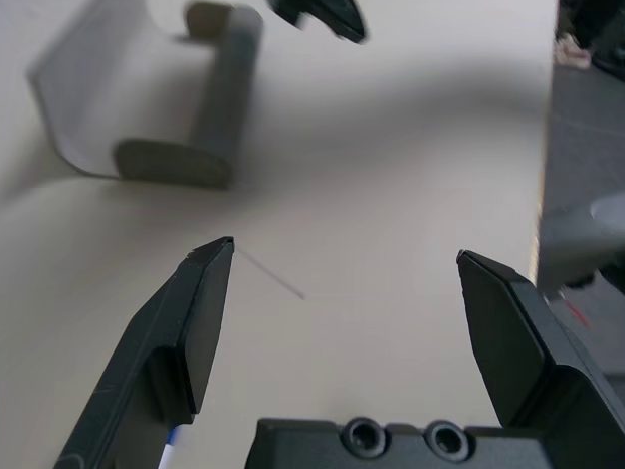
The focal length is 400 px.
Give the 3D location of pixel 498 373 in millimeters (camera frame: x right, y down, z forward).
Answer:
(45, 34, 95)

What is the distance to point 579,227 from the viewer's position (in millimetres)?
403

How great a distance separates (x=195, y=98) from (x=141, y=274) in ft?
0.421

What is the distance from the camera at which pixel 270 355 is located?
16.6cm

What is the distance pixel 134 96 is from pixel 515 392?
10.03 inches

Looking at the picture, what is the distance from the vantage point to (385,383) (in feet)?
0.544

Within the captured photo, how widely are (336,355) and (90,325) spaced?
0.103 metres

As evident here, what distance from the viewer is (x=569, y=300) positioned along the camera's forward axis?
1.032 meters

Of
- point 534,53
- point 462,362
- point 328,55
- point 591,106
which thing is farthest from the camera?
point 591,106

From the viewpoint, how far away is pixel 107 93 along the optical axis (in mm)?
246

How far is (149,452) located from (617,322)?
1.251 metres

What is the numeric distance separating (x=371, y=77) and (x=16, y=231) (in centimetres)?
24.7

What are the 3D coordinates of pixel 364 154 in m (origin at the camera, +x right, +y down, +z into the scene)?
(0.032, -0.050, 0.248)

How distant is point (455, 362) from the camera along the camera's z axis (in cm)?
17.6

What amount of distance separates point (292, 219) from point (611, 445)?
0.532 ft

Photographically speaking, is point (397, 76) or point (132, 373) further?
point (397, 76)

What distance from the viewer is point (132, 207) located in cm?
19.9

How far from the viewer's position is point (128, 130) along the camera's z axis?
228 millimetres

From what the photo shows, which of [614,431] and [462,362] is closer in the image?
[614,431]

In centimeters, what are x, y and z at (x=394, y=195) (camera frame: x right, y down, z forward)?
(4.8, -2.3, 23.2)

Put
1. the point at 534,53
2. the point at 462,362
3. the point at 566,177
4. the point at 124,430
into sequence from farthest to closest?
1. the point at 566,177
2. the point at 534,53
3. the point at 462,362
4. the point at 124,430

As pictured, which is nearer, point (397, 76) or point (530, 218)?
point (530, 218)

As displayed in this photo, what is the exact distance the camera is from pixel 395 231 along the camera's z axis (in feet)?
0.707
